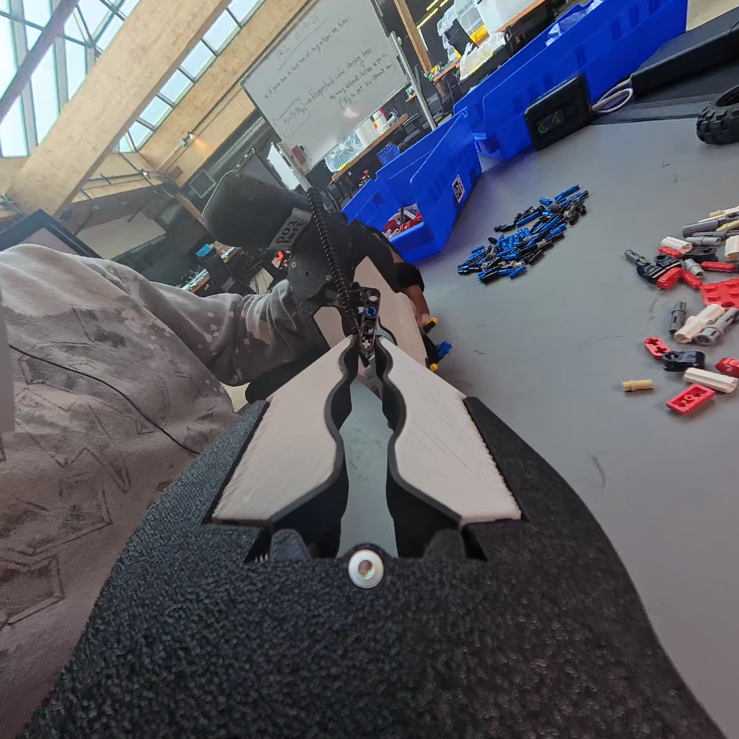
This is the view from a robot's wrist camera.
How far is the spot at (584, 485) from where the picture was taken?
151 mm
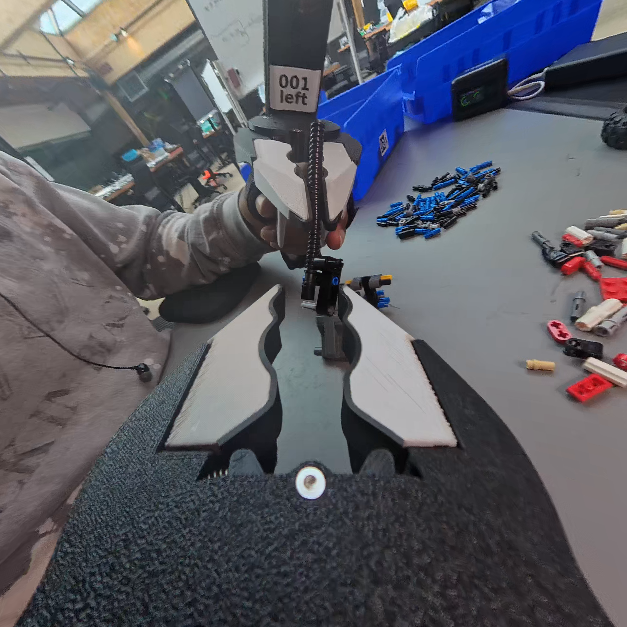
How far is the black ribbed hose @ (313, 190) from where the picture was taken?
134 mm
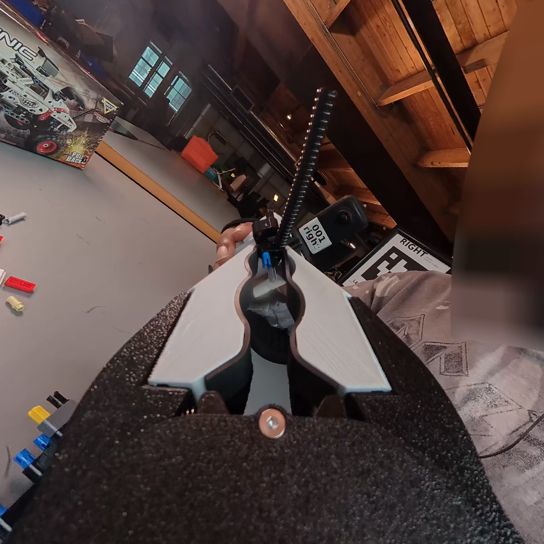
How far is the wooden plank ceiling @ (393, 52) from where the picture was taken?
3066 mm
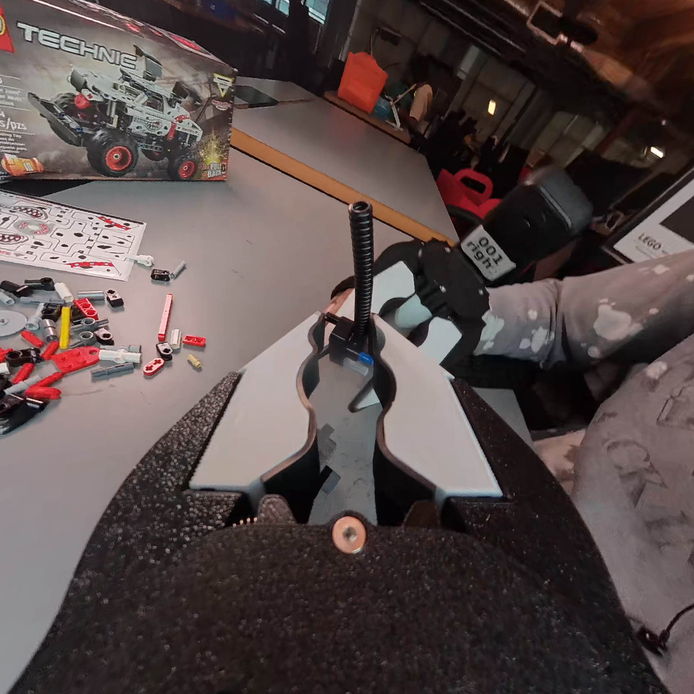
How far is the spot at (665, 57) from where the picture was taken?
3921 mm
